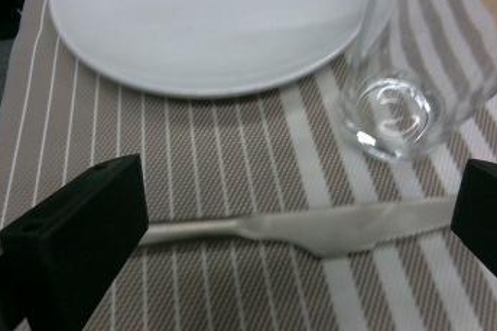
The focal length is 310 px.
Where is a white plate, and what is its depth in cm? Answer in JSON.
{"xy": [197, 41], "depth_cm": 18.8}
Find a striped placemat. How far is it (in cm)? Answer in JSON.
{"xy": [250, 153], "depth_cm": 15.9}
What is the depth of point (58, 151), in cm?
15.7
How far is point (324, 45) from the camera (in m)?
0.17
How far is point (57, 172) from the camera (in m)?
0.15
